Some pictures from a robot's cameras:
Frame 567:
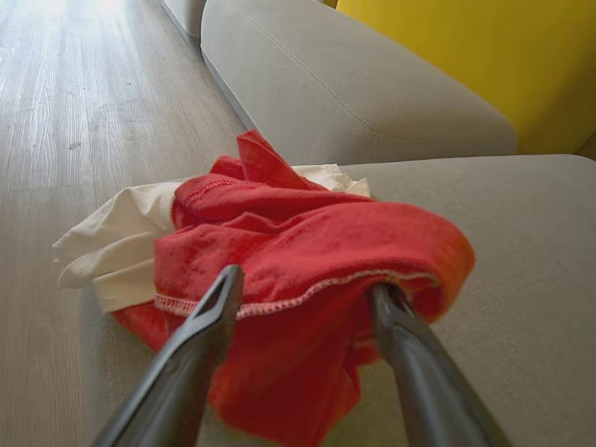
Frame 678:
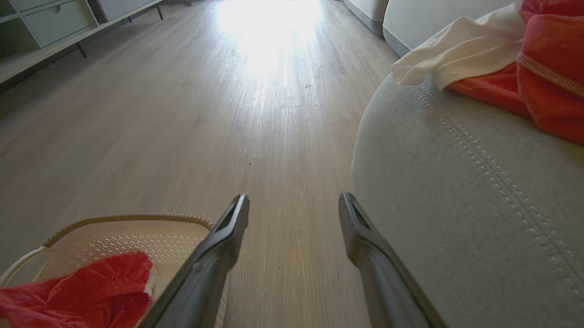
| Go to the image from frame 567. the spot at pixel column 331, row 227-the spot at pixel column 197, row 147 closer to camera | spot at pixel column 331, row 227 |
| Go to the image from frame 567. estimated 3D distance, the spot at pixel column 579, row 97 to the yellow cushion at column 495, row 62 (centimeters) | 23 |
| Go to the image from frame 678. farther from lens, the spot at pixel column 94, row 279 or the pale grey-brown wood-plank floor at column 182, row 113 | pale grey-brown wood-plank floor at column 182, row 113 |
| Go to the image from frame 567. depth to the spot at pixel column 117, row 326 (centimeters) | 21 |
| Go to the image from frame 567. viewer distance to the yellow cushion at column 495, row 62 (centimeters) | 84 |
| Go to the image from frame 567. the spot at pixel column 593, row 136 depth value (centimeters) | 83 |
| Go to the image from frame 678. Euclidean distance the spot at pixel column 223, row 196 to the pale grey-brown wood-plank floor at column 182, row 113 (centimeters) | 49 |
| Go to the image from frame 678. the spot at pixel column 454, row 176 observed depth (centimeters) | 20 |
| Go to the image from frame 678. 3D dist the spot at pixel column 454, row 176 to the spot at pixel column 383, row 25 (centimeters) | 143 |
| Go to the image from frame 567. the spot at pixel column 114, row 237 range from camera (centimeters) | 20 |
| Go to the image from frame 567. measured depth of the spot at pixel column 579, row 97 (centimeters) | 73 |
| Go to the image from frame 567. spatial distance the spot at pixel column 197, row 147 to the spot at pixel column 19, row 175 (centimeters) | 44 |
